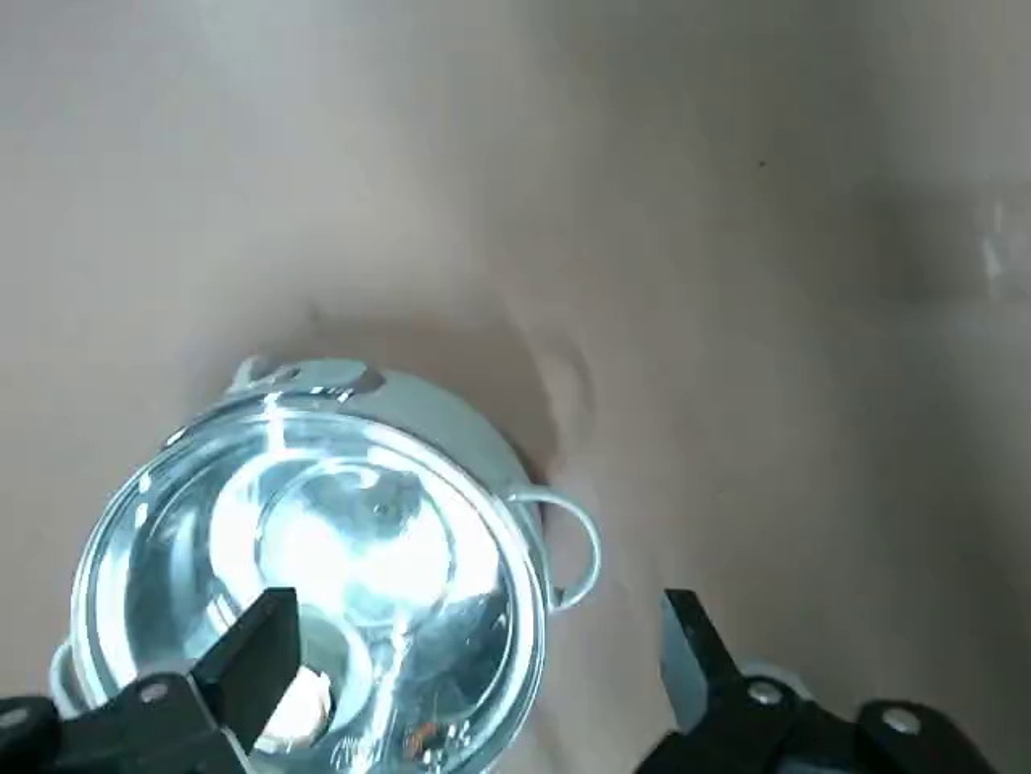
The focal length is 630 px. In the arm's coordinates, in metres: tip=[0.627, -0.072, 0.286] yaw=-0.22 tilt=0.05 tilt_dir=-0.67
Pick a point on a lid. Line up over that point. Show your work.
Lid: pixel (284, 491)
Going straight down, the gripper lands at: (494, 407)
Offset right in the image: about -0.136 m
Offset up in the image: about -0.047 m
Image right, in the arm's axes = (cos(yaw), sin(yaw)) = (cos(-0.22), sin(-0.22)) = (0.976, -0.218)
Image up, in the arm's axes = (-sin(yaw), cos(yaw)) = (0.218, 0.976)
Move = offset right * image right + offset up * image up = -0.136 * (0.976, -0.218) + (-0.047) * (0.218, 0.976) = (-0.143, -0.016) m
Target = tip + move = (0.627, -0.072) + (-0.143, -0.016) = (0.484, -0.088) m
Length of the move = sqrt((-0.143)^2 + (-0.016)^2) = 0.144 m
Lined up before the move (within 0.02 m)? 0.144 >= 0.02, so no
